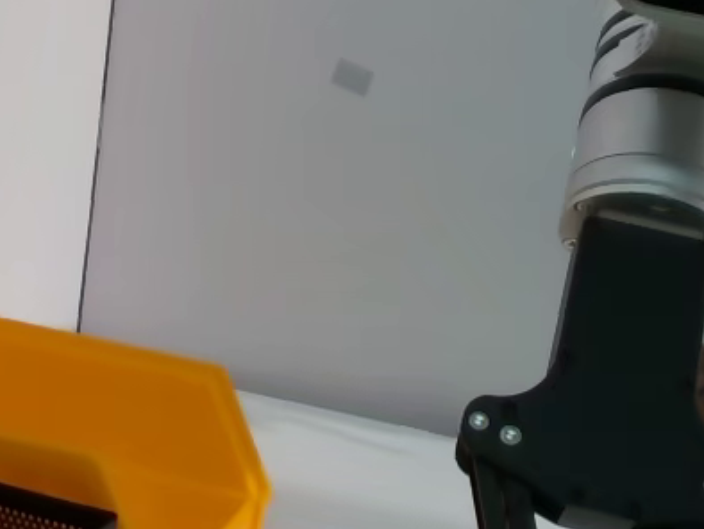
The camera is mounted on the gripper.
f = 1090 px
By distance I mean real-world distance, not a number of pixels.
The direct distance between the spot at pixel column 470, row 218 and the spot at pixel column 320, row 167 works out to 128 mm.
The photo places the spot at pixel column 109, row 33 at a depth of 892 mm.
From the spot at pixel column 199, row 179 to the spot at pixel column 213, row 49 it is 105 mm.
The 3D distance between the spot at pixel column 75, row 4 and the spot at pixel column 109, row 33 comes to 63 mm.
Between the spot at pixel column 597, row 406 and the spot at pixel column 320, row 167, the one that comes first in depth is the spot at pixel column 597, row 406.
